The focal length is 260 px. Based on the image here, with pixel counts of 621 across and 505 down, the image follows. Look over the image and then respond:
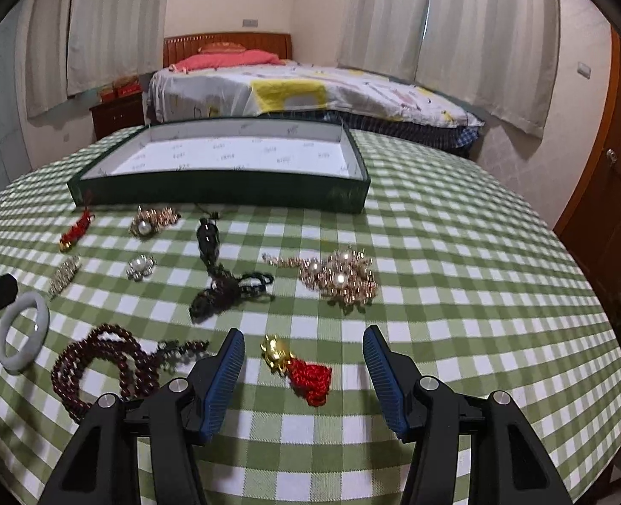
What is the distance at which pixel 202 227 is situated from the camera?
0.179m

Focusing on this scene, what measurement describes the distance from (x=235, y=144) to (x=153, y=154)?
126mm

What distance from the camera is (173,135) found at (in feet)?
1.179

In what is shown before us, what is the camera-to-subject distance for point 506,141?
1130 millimetres

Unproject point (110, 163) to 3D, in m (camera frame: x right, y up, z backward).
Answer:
(-0.273, 0.128, -0.267)

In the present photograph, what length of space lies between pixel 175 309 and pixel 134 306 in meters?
0.030

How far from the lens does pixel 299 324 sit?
143 millimetres

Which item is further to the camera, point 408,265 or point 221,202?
point 221,202

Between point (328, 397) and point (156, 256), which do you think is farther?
point (156, 256)

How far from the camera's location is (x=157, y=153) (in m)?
0.320

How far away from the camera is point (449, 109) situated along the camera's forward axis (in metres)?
1.091

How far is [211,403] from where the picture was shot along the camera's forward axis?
66 millimetres

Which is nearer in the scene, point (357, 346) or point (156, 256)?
point (357, 346)

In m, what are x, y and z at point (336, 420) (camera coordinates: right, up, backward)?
(0.013, -0.078, -0.104)

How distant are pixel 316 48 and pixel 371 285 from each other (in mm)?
2742

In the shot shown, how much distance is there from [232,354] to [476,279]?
19.4cm

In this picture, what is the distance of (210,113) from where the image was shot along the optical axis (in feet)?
2.315

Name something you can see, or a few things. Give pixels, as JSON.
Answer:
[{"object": "wooden door", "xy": [599, 196]}]
